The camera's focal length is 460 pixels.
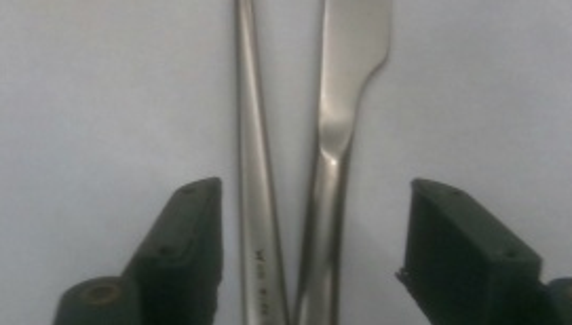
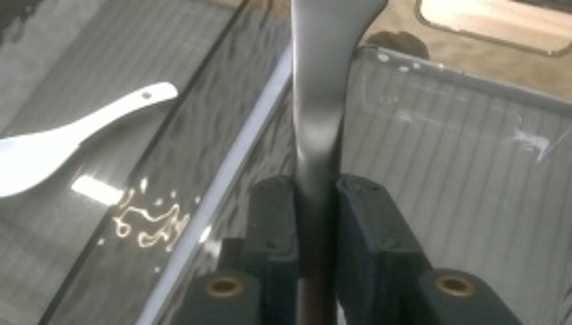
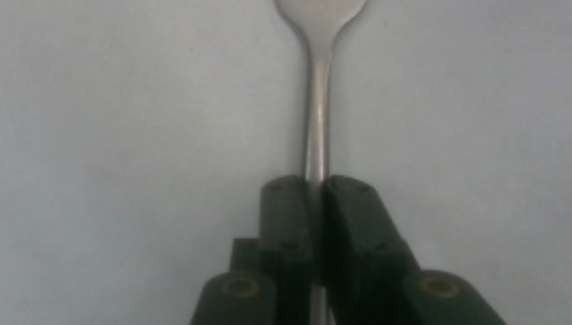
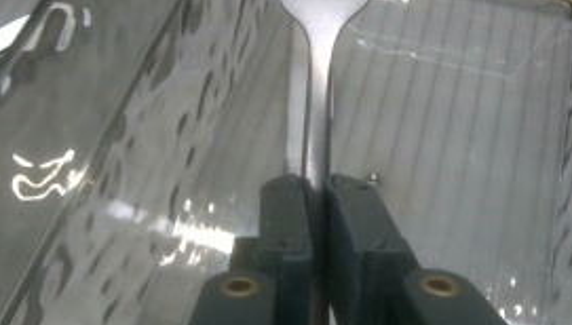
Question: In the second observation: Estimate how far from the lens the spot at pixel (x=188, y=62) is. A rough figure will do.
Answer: Roughly 31 cm

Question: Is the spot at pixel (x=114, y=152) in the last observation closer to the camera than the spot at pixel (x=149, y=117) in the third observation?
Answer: No

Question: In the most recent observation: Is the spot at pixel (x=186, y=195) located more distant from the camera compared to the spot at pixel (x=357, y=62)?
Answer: No

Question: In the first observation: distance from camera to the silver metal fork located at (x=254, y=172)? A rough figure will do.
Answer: Roughly 14 cm

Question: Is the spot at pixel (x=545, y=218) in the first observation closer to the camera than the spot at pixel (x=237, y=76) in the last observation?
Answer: Yes

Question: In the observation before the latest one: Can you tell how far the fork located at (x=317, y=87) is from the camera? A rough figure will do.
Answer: Roughly 11 cm

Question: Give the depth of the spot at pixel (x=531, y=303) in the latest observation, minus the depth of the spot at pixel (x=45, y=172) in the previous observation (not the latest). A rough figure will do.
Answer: 6 cm

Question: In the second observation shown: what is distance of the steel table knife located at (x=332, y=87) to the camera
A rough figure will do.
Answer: Roughly 9 cm

